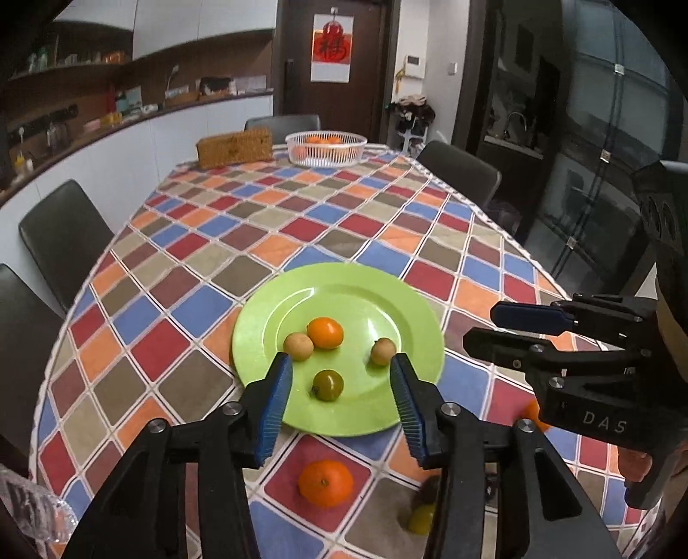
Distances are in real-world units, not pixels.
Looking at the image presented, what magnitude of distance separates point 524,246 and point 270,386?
1.670 metres

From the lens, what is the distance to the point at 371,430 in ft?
0.642

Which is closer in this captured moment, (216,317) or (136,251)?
(216,317)

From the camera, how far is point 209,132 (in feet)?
4.635

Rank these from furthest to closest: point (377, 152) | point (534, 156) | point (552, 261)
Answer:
point (534, 156)
point (552, 261)
point (377, 152)

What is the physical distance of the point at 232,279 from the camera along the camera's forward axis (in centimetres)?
34.8

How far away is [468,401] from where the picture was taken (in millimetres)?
234

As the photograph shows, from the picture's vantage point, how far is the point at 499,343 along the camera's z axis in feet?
0.393

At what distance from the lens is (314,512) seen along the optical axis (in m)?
0.156

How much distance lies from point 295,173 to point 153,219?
0.401m

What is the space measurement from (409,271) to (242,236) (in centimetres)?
28.4

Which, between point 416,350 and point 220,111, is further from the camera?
point 220,111

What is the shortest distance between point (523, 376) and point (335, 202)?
47.0 centimetres

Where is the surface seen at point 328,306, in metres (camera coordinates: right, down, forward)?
(-0.015, 0.017, 0.314)

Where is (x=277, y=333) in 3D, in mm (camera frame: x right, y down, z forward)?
(-69, 45, 278)

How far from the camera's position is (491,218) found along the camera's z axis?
1928mm

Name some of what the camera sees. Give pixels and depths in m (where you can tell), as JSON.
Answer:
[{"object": "green plate", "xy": [413, 318], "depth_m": 0.294}, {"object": "dark green tomato", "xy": [328, 385], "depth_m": 0.218}, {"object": "checked tablecloth", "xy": [181, 301], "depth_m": 0.312}, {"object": "yellow-green fruit", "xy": [419, 518]}, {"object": "mandarin", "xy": [326, 482], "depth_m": 0.153}]

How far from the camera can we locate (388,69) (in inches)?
62.72
